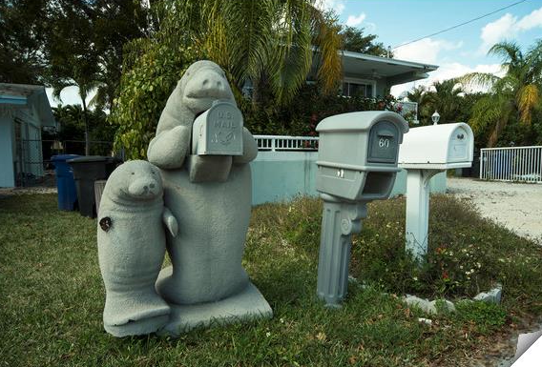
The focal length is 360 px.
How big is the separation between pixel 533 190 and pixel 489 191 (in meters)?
2.18

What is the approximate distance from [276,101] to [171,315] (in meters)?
5.09

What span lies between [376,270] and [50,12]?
13.7ft

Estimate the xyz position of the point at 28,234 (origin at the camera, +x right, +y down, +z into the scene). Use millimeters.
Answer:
(-2752, 585, 4176)

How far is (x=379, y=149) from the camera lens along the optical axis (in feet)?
7.00

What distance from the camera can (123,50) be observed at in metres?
6.59

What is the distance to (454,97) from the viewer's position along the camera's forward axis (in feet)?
37.1

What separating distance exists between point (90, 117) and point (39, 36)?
18.6 feet

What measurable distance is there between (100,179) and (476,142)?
690 centimetres

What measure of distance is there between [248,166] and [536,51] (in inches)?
85.5

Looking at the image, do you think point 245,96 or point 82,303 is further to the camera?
point 245,96

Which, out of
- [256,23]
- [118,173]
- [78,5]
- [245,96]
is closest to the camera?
[118,173]

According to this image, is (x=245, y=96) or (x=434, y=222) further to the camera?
(x=245, y=96)

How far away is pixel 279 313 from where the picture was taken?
2362mm

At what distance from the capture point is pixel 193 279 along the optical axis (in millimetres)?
2161

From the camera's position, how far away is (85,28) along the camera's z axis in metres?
5.44

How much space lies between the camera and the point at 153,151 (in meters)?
2.07

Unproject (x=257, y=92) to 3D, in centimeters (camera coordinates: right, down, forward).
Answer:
(-24, -161, 651)

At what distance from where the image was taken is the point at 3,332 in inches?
85.1

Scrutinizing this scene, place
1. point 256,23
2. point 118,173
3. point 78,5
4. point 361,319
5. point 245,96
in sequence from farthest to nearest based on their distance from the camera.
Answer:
point 245,96 > point 78,5 > point 256,23 > point 361,319 > point 118,173

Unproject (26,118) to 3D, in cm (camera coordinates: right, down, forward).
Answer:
(-396, -105, 599)

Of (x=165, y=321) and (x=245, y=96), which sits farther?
(x=245, y=96)

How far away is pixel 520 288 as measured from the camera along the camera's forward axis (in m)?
2.84
